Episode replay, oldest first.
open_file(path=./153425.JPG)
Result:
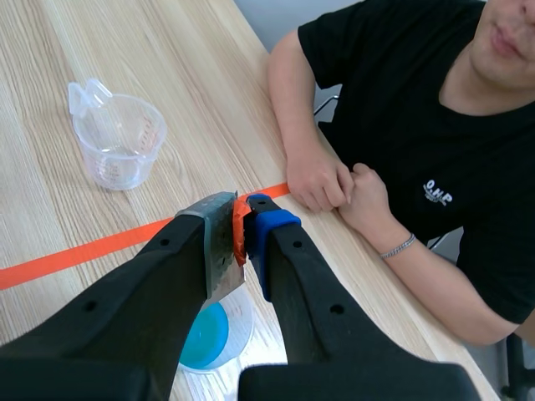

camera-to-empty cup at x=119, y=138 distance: 421mm
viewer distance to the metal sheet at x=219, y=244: 113mm
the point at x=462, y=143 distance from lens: 511mm
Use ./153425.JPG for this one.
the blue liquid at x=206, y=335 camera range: 354mm
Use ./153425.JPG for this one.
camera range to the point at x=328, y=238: 523mm
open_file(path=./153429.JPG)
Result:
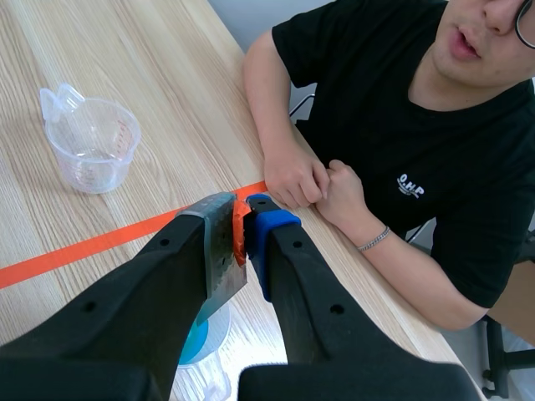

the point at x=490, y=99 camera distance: 480mm
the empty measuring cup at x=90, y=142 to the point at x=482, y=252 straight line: 599mm
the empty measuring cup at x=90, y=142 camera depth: 424mm
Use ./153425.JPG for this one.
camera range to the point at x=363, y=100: 603mm
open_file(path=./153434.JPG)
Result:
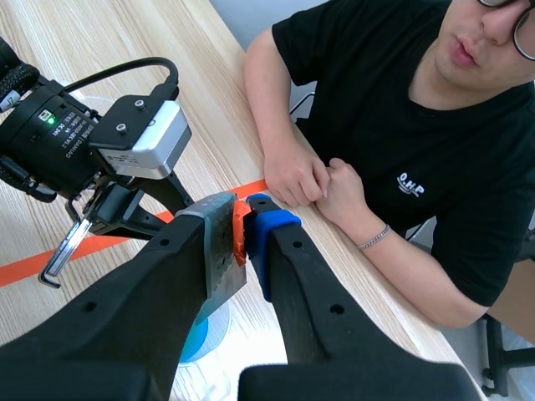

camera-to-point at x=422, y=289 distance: 535mm
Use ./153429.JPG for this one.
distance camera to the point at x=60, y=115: 365mm
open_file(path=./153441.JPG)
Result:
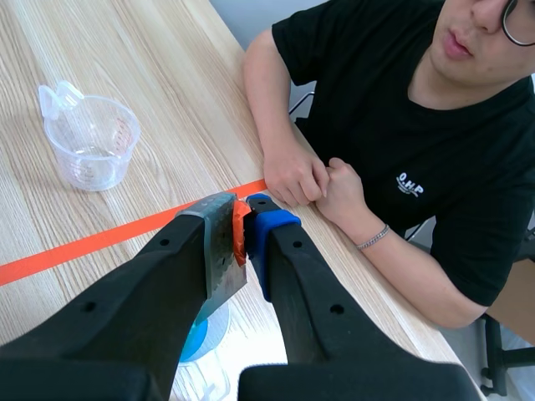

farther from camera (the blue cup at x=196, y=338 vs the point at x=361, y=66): The point at x=361, y=66
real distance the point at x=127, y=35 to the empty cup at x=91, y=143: 256mm
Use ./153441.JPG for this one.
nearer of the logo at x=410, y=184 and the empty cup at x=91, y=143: The empty cup
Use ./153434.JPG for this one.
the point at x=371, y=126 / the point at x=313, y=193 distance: 185mm
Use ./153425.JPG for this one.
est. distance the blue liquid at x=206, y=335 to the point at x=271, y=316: 94mm
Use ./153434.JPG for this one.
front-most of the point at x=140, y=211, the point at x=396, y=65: The point at x=140, y=211
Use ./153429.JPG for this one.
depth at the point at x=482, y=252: 512mm
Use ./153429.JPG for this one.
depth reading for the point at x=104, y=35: 550mm
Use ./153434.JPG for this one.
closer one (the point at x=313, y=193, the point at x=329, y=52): The point at x=313, y=193
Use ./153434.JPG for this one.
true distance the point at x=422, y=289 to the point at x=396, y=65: 375mm
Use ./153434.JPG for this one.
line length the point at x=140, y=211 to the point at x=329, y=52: 493mm
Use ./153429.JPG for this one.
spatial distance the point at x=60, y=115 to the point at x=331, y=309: 406mm
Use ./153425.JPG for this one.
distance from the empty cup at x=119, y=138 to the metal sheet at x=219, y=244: 368mm
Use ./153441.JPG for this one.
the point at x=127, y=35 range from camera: 570mm
